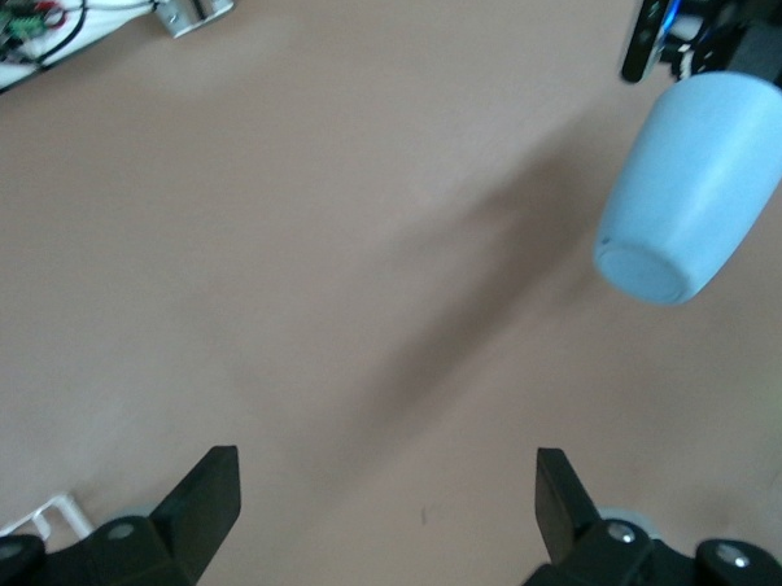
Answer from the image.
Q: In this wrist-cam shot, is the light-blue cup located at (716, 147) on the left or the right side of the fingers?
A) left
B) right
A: B
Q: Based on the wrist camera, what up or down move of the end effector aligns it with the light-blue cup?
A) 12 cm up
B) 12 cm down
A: A
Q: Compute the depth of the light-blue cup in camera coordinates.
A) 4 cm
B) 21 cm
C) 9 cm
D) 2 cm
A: B
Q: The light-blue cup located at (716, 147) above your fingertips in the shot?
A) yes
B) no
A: A
